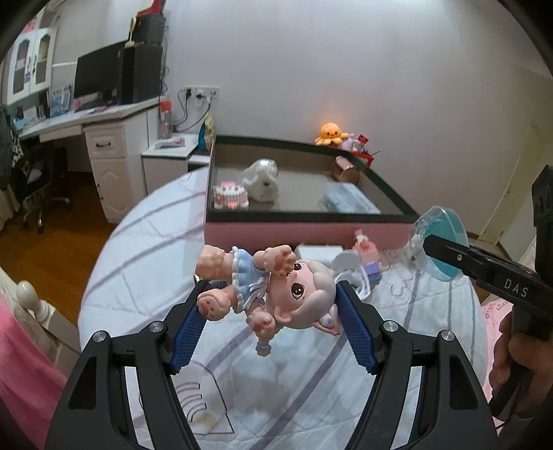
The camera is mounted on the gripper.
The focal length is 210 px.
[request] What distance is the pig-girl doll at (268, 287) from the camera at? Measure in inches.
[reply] 4.0 in or so.
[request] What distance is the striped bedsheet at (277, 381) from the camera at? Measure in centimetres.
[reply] I'd say 12.7 cm.
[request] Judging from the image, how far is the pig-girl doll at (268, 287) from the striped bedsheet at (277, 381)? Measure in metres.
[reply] Estimated: 0.088 m.
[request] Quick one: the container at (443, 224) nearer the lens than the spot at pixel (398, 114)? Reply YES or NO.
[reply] YES
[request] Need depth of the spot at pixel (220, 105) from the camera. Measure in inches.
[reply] 47.5 in.
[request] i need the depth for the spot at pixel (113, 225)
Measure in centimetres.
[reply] It's 112.5 cm away.
